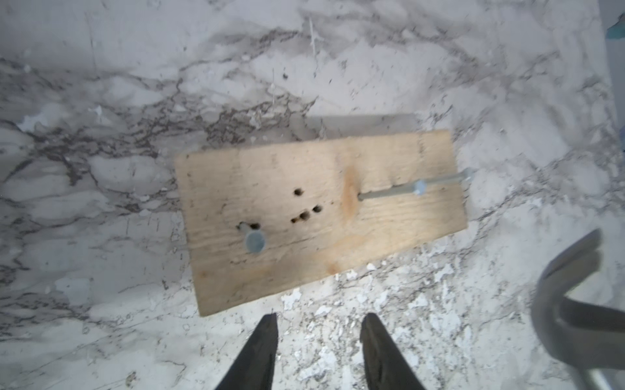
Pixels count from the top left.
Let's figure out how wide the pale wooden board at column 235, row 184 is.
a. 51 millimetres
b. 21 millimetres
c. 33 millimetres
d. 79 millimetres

d

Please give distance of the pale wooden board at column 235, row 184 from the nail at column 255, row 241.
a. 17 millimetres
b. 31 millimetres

b

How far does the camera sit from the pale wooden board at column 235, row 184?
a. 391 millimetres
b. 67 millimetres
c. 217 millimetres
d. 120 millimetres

d

